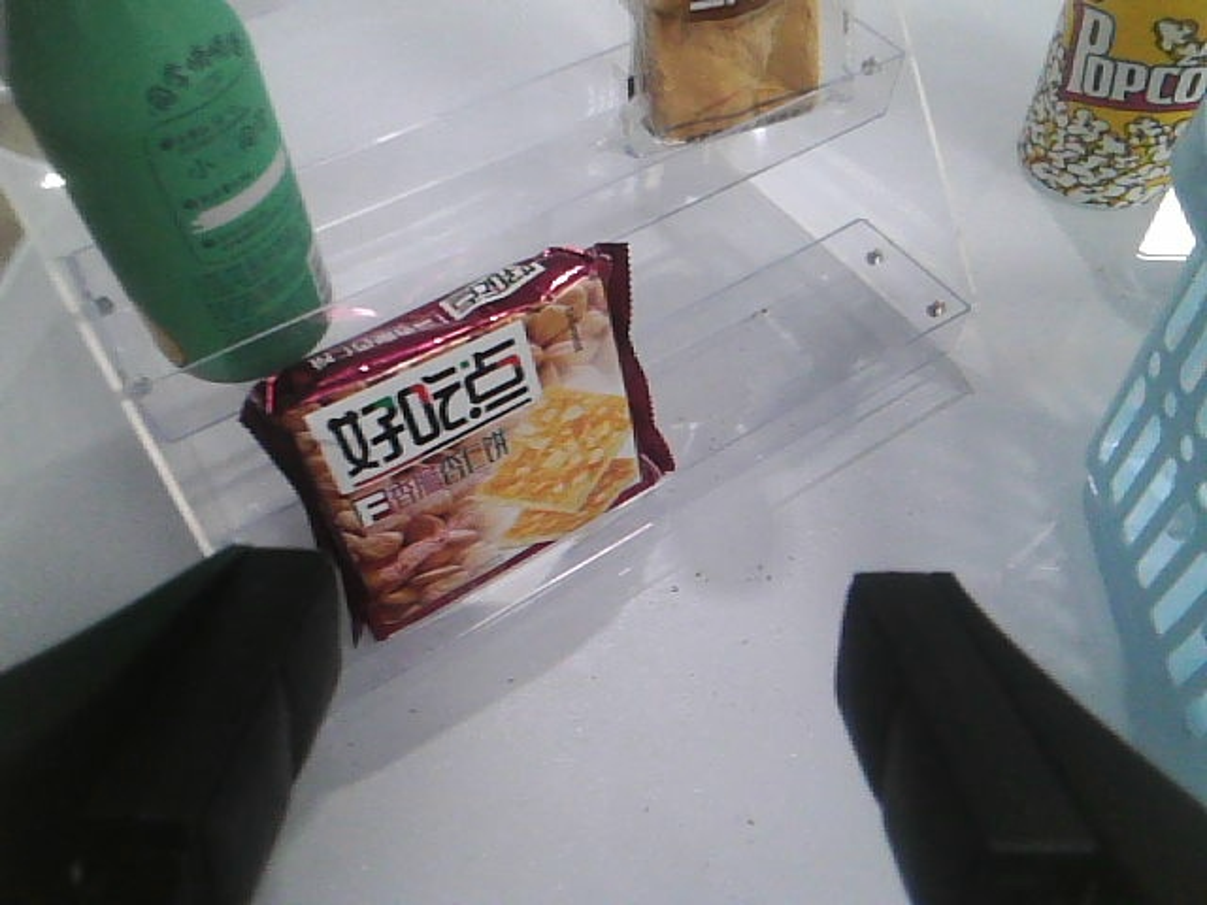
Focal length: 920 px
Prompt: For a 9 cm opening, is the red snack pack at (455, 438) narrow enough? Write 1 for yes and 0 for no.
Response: 0

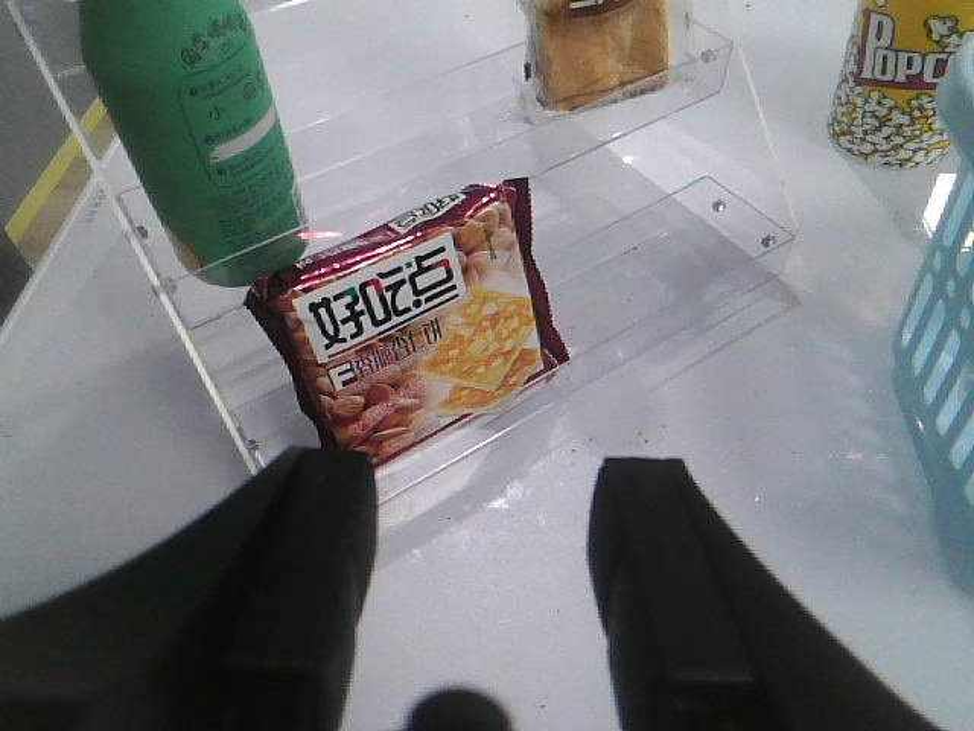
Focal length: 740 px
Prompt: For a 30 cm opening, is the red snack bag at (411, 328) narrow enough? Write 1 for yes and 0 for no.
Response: 1

